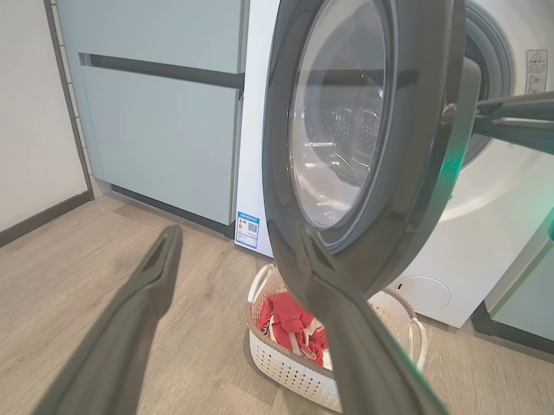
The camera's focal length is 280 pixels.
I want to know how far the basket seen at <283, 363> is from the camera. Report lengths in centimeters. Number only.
49.3

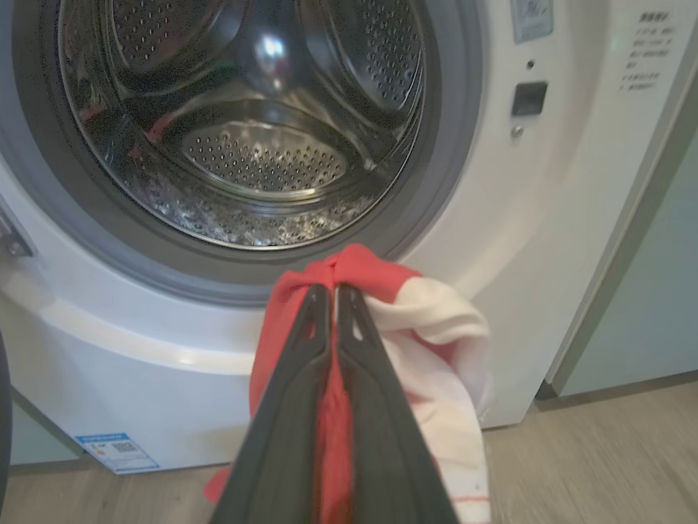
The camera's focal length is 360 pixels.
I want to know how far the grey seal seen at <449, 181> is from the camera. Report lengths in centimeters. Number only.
28.3

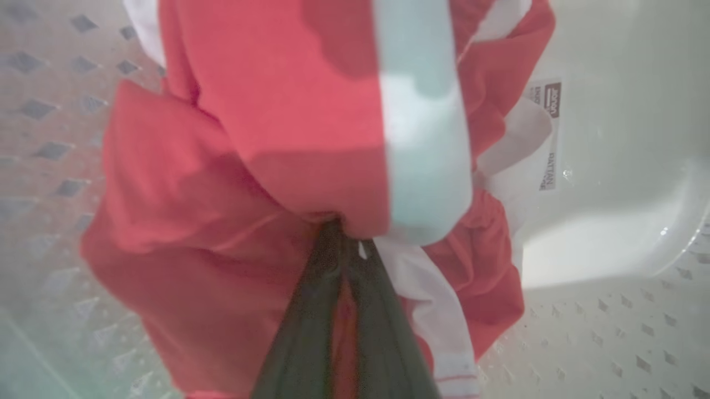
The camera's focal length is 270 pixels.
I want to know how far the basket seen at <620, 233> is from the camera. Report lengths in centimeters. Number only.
15.5

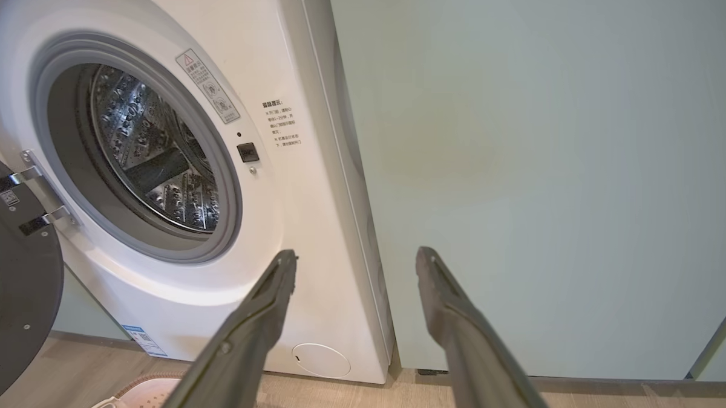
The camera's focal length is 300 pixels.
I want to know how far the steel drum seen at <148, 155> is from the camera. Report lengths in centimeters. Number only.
61.0

